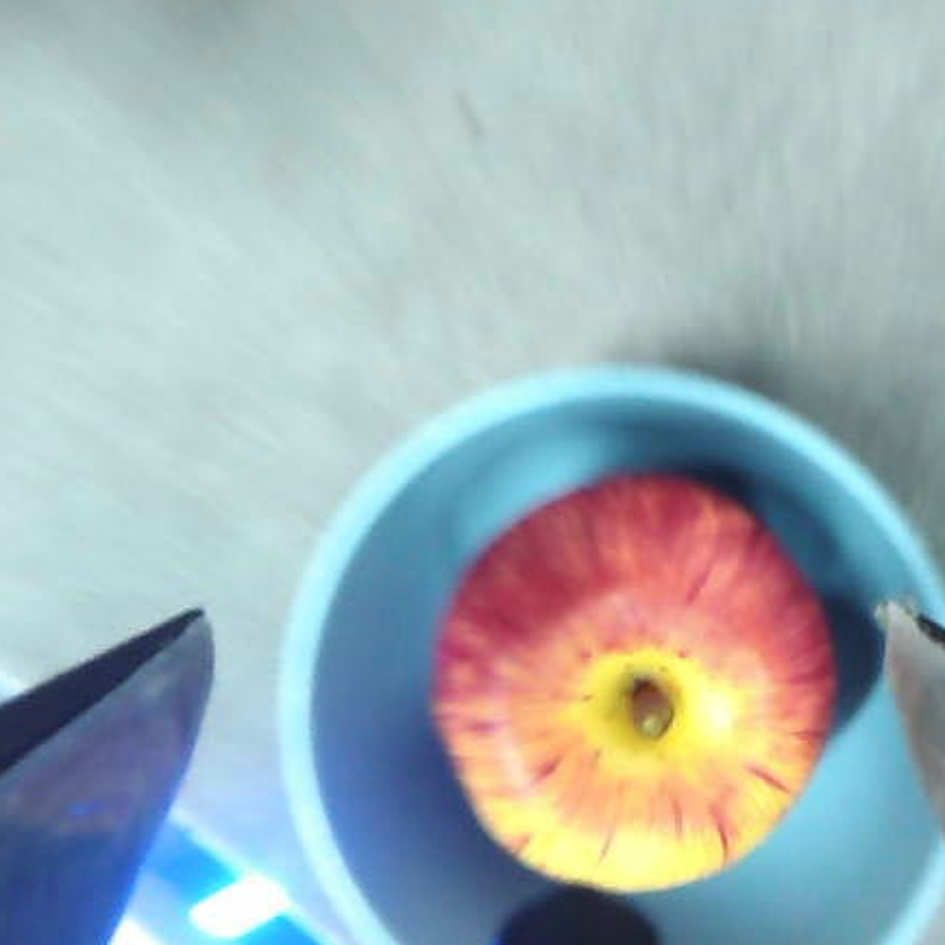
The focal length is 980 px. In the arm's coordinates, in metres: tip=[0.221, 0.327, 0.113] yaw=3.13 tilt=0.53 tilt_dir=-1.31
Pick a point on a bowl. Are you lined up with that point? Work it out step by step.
Bowl: at (373, 667)
Spot straight below the gripper: (606, 656)
Gap right in the image ≈ -0.052 m
Gap up in the image ≈ -0.006 m
Image right, in the arm's axes = (cos(yaw), sin(yaw)) = (cos(3.13), sin(3.13)) = (-1.000, 0.012)
Image up, in the arm's axes = (-sin(yaw), cos(yaw)) = (-0.012, -1.000)
Move = gap right × image right + gap up × image up = -0.052 × (-1.000, 0.012) + (-0.006) × (-0.012, -1.000) = (0.052, 0.005) m
Target = tip + move = (0.221, 0.327) + (0.052, 0.005) = (0.273, 0.332) m
Length of the move = √(0.052² + 0.005²) = 0.052 m
Lined up (within 0.02 m)? 0.052 ≥ 0.02, so no
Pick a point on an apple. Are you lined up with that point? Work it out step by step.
Apple: at (636, 680)
Spot straight below the gripper: (606, 656)
Gap right in the image ≈ 0.004 m
Gap up in the image ≈ -0.004 m
Image right, in the arm's axes = (cos(yaw), sin(yaw)) = (cos(3.13), sin(3.13)) = (-1.000, 0.012)
Image up, in the arm's axes = (-sin(yaw), cos(yaw)) = (-0.012, -1.000)
Move = gap right × image right + gap up × image up = 0.004 × (-1.000, 0.012) + (-0.004) × (-0.012, -1.000) = (-0.004, 0.004) m
Target = tip + move = (0.221, 0.327) + (-0.004, 0.004) = (0.217, 0.331) m
Length of the move = √((-0.004)² + 0.004²) = 0.006 m
Lined up (within 0.02 m)? 0.006 < 0.02, so yes
